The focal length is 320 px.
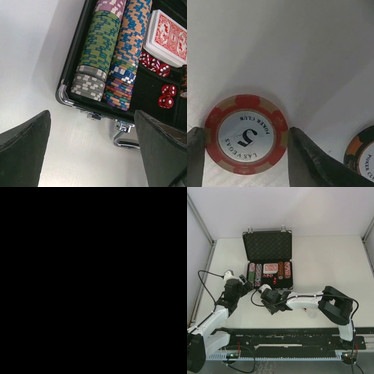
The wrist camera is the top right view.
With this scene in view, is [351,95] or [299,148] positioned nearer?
[299,148]

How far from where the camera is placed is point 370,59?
0.146 meters

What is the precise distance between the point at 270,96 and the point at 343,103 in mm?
34

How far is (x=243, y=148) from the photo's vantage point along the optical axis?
0.151m

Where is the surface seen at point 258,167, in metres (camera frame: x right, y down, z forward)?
(-0.011, 0.036, 0.155)

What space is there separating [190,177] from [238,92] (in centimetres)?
5.6

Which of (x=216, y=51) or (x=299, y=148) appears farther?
(x=216, y=51)

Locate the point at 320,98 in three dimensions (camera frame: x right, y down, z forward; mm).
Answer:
(18, 2, 149)

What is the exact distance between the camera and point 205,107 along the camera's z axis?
0.146 metres

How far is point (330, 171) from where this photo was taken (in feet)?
0.307

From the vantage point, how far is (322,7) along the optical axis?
0.137 metres

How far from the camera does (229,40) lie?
13.8cm

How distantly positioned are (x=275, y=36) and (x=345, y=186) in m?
0.076

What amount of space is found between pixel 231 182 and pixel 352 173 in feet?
0.267

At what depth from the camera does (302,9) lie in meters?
0.137

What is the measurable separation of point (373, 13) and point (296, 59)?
0.038m

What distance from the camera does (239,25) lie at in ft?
0.448

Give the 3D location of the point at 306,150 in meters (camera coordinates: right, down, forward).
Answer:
(0.009, 0.019, 0.112)

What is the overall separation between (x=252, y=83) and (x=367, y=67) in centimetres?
5.2

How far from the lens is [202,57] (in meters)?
0.139
